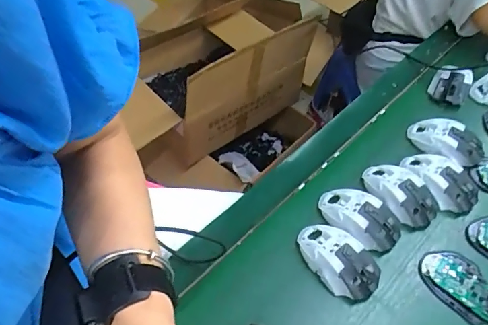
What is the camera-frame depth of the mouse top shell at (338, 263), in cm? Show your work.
Edge pixels: (305, 227), (369, 296)
Actual size parallel to the image plane ≈ 12.4 cm
Apparent size = √((369 − 305)² + (296 − 227)²) = 94 px
Focal length ≈ 430 px
Depth = focal length × actual size ÷ apparent size = 430 × 12.4 ÷ 94 = 56.7 cm
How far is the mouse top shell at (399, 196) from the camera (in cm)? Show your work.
Edge pixels: (368, 167), (429, 224)
Actual size parallel to the image plane ≈ 12.3 cm
Apparent size = √((429 − 368)² + (224 − 167)²) = 83 px
Depth = focal length × actual size ÷ apparent size = 430 × 12.3 ÷ 83 = 63.7 cm
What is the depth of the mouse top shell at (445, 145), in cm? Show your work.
Edge pixels: (407, 127), (484, 154)
Actual size parallel to the image plane ≈ 13.2 cm
Apparent size = √((484 − 407)² + (154 − 127)²) = 82 px
Depth = focal length × actual size ÷ apparent size = 430 × 13.2 ÷ 82 = 69.2 cm
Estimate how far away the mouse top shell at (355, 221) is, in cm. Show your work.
Edge pixels: (324, 193), (397, 241)
Actual size parallel to the image plane ≈ 12.3 cm
Apparent size = √((397 − 324)² + (241 − 193)²) = 87 px
Depth = focal length × actual size ÷ apparent size = 430 × 12.3 ÷ 87 = 60.8 cm
